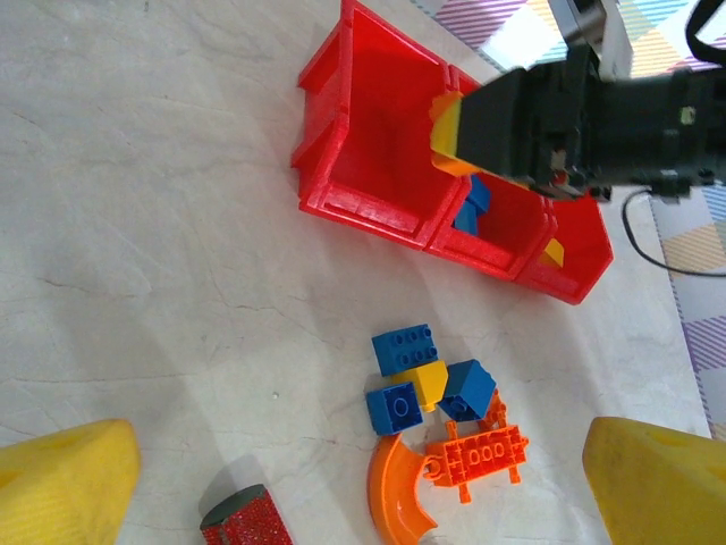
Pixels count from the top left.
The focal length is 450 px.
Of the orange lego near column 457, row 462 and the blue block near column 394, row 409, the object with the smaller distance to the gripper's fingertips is the blue block.
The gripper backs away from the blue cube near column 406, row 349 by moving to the left.
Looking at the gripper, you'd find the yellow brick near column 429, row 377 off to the right in this shot.
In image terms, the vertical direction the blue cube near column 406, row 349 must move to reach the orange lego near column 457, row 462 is down.
